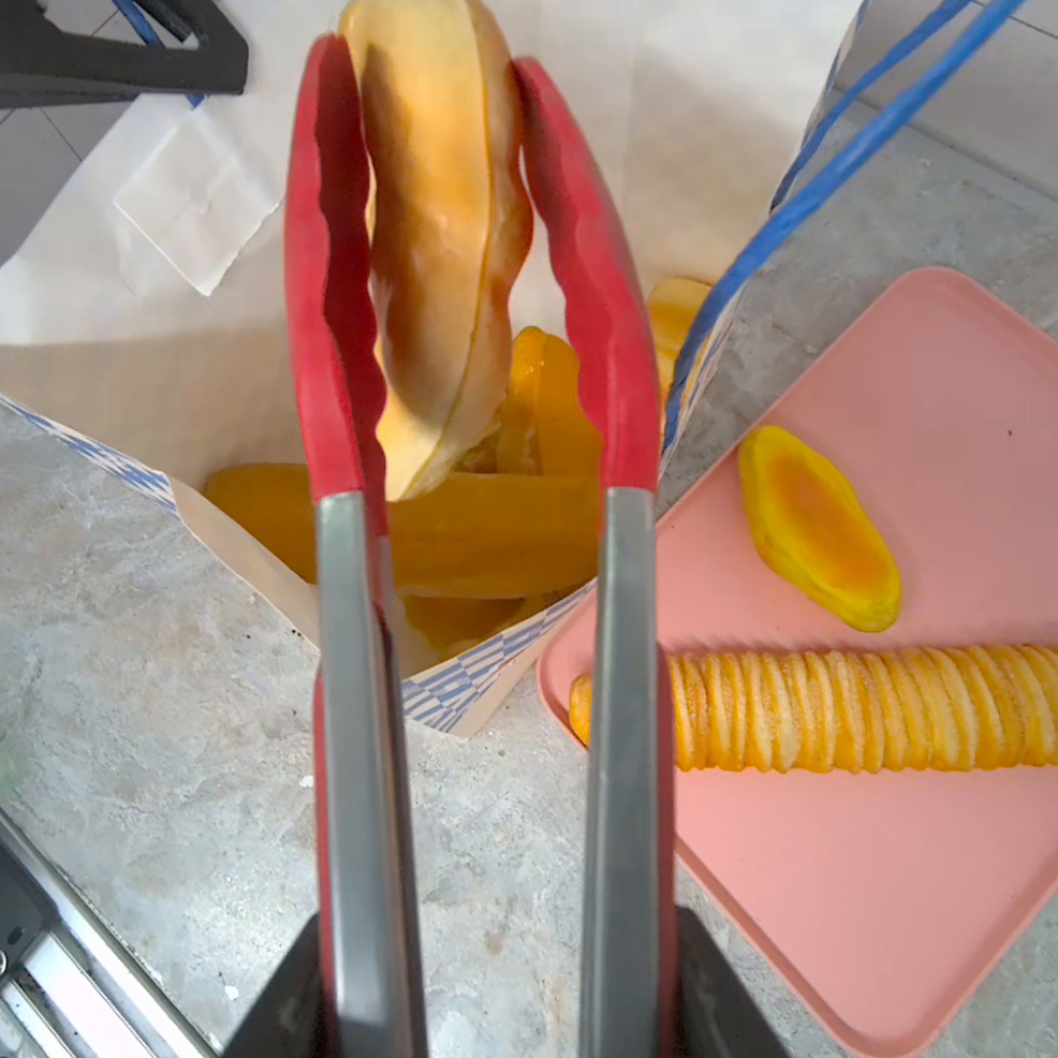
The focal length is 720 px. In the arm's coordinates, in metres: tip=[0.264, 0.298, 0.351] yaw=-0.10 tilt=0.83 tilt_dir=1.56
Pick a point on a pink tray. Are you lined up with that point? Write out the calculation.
Pink tray: pixel (1011, 905)
Spot straight below the gripper: (562, 853)
Error right in the picture: about 0.235 m
Error up in the picture: about -0.021 m
Picture right, in the arm's axes = (cos(yaw), sin(yaw)) = (cos(-0.10), sin(-0.10)) = (0.995, -0.100)
Picture up, in the arm's axes = (-sin(yaw), cos(yaw)) = (0.100, 0.995)
Move = error right * picture right + error up * picture up = 0.235 * (0.995, -0.100) + (-0.021) * (0.100, 0.995) = (0.232, -0.044) m
New position = tip + move = (0.264, 0.298) + (0.232, -0.044) = (0.496, 0.254) m
Distance to move = sqrt(0.232^2 + (-0.044)^2) = 0.236 m
Lined up (within 0.02 m)? 0.236 >= 0.02, so no
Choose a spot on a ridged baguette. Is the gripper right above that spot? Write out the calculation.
Ridged baguette: pixel (898, 725)
Spot straight below the gripper: (562, 853)
Error right in the picture: about 0.178 m
Error up in the picture: about 0.060 m
Picture right, in the arm's axes = (cos(yaw), sin(yaw)) = (cos(-0.10), sin(-0.10)) = (0.995, -0.100)
Picture up, in the arm's axes = (-sin(yaw), cos(yaw)) = (0.100, 0.995)
Move = error right * picture right + error up * picture up = 0.178 * (0.995, -0.100) + 0.060 * (0.100, 0.995) = (0.183, 0.042) m
New position = tip + move = (0.264, 0.298) + (0.183, 0.042) = (0.447, 0.340) m
Distance to move = sqrt(0.183^2 + 0.042^2) = 0.188 m
Lined up (within 0.02 m)? 0.188 >= 0.02, so no
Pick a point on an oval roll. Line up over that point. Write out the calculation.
Oval roll: pixel (821, 529)
Spot straight below the gripper: (562, 853)
Error right in the picture: about 0.148 m
Error up in the picture: about 0.158 m
Picture right, in the arm's axes = (cos(yaw), sin(yaw)) = (cos(-0.10), sin(-0.10)) = (0.995, -0.100)
Picture up, in the arm's axes = (-sin(yaw), cos(yaw)) = (0.100, 0.995)
Move = error right * picture right + error up * picture up = 0.148 * (0.995, -0.100) + 0.158 * (0.100, 0.995) = (0.163, 0.142) m
New position = tip + move = (0.264, 0.298) + (0.163, 0.142) = (0.427, 0.440) m
Distance to move = sqrt(0.163^2 + 0.142^2) = 0.216 m
Already lined up (within 0.02 m)? 0.216 >= 0.02, so no
